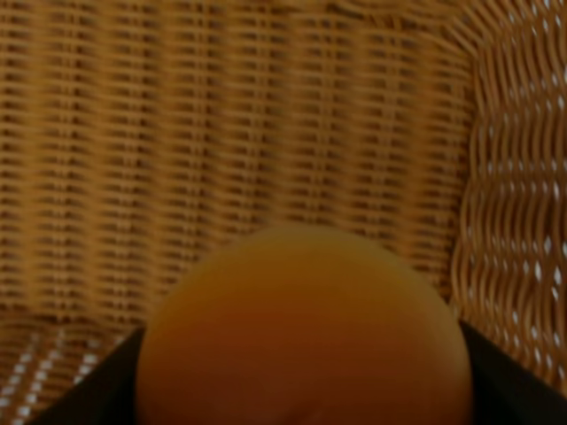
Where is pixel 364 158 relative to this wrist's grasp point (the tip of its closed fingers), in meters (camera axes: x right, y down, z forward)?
(0.027, -0.053, 0.087)

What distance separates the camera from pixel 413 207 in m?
0.210

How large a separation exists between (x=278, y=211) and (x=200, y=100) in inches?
2.04

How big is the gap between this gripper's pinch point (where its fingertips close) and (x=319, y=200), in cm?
9.8

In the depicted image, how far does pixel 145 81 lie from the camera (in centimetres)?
20.3

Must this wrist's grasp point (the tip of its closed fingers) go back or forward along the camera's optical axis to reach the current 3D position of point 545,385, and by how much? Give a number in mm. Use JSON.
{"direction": "back", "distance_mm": 26}

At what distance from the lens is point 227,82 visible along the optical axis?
0.202 m

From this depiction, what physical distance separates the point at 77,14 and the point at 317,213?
0.380 feet

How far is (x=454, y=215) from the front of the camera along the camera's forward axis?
0.210m

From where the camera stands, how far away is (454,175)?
207mm

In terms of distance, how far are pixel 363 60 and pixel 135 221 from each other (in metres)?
0.107

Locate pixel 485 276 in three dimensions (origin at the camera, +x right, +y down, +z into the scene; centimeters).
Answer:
(7.5, 2.2, 19.8)

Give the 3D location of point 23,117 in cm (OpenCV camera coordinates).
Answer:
(-9.8, -3.8, 20.5)

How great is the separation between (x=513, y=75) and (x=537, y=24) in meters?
0.019

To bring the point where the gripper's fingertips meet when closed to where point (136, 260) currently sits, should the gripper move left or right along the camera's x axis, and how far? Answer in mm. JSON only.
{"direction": "left", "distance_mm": 63}

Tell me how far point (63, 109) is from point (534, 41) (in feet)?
0.549

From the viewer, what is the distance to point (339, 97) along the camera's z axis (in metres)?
0.202

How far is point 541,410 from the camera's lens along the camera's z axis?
0.300 feet

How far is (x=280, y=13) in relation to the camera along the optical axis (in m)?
0.193

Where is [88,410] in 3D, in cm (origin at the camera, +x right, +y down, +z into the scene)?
(-3.4, 3.4, 9.5)

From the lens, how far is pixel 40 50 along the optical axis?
201 mm

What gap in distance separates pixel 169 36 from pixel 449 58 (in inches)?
4.06
